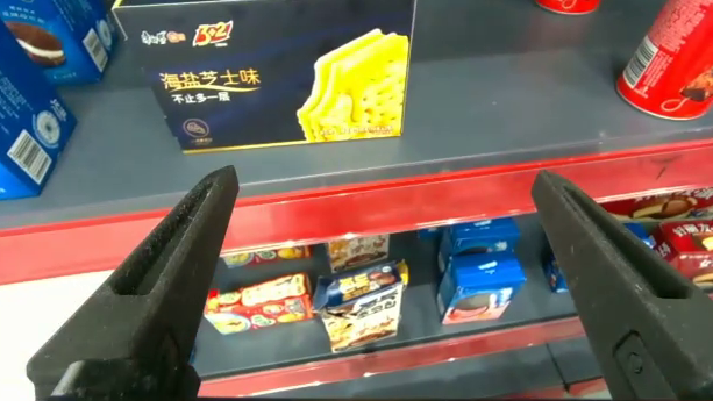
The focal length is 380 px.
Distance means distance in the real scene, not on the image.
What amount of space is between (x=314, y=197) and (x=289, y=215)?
0.072 feet

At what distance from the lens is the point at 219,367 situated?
0.548m

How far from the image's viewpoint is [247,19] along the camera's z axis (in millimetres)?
197

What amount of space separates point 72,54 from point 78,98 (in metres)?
0.036

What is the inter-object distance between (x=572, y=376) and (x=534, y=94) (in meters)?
0.759

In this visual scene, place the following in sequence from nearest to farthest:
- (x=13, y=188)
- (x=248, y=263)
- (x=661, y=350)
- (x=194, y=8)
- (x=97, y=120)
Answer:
(x=661, y=350) → (x=194, y=8) → (x=13, y=188) → (x=97, y=120) → (x=248, y=263)

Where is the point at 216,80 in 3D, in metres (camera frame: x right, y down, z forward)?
(-0.083, -0.071, 0.224)

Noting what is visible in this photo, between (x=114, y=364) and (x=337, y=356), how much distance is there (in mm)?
533

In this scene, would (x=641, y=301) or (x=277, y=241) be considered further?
(x=277, y=241)

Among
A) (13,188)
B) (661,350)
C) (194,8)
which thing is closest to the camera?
(661,350)

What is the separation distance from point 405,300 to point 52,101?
50.2 cm

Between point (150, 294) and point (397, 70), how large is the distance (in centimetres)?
19.0

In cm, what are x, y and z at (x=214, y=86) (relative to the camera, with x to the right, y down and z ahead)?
(-8.5, -6.8, 22.7)

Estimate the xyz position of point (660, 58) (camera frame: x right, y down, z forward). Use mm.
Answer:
(213, -100, 268)

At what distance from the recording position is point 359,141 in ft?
0.892

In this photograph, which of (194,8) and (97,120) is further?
(97,120)

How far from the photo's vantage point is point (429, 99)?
0.304 metres

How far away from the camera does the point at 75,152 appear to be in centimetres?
27.4

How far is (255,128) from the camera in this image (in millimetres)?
255

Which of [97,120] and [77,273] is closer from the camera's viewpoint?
[77,273]

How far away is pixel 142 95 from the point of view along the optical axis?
1.025ft

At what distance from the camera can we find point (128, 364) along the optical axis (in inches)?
2.55

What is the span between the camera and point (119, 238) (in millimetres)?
247
